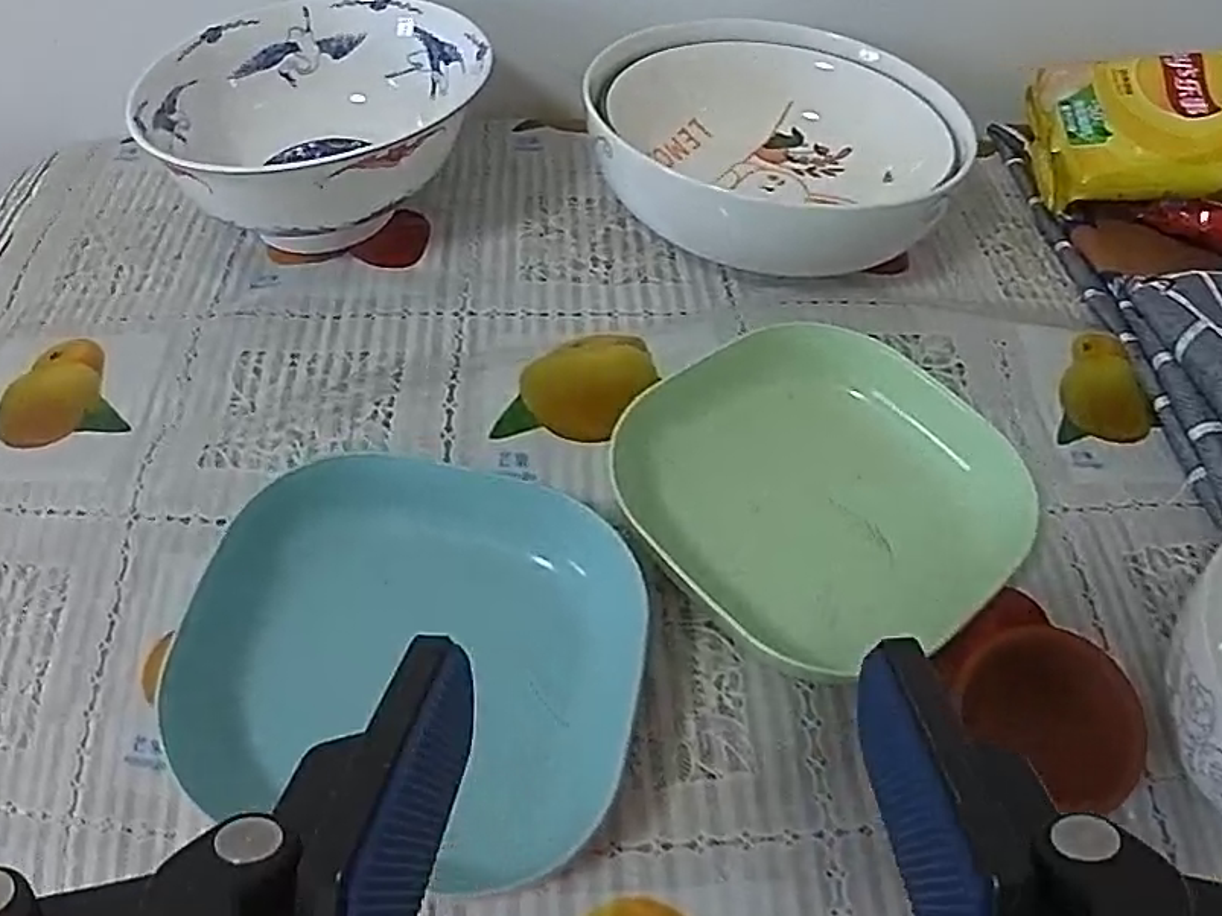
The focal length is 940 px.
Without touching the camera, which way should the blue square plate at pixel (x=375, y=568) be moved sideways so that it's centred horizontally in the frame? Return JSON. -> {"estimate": "right"}
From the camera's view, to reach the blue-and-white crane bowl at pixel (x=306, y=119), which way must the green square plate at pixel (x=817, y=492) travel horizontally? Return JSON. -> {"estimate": "left"}
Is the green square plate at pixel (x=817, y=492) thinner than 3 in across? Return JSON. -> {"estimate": false}
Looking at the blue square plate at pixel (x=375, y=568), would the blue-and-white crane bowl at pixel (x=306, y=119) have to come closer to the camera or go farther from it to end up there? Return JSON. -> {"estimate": "closer"}
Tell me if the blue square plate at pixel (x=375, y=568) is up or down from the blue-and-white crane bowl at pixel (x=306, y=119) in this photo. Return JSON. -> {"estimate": "down"}
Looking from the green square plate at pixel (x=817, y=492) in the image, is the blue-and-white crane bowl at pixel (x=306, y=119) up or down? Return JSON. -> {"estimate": "up"}
